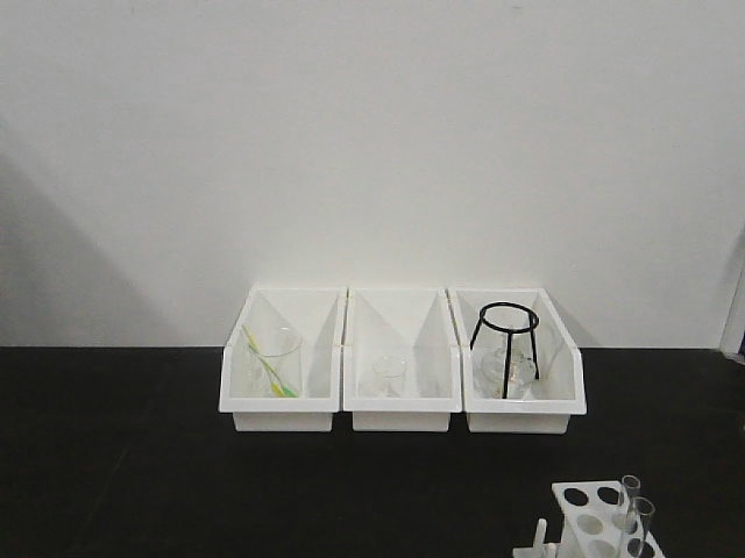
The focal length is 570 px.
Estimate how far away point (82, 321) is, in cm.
95.0
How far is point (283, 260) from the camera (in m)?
0.905
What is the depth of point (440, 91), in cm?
79.6
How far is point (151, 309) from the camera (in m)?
0.944
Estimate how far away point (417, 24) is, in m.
0.765
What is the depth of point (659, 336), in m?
0.958
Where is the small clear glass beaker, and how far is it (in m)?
(388, 371), 0.885 m
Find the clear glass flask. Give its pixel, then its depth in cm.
(491, 351), 94.7 cm
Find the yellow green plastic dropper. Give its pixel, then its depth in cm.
(278, 385), 84.0 cm
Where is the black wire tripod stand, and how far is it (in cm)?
(508, 317), 92.0 cm
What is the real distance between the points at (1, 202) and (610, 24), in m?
0.909
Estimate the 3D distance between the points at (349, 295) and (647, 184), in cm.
47.9
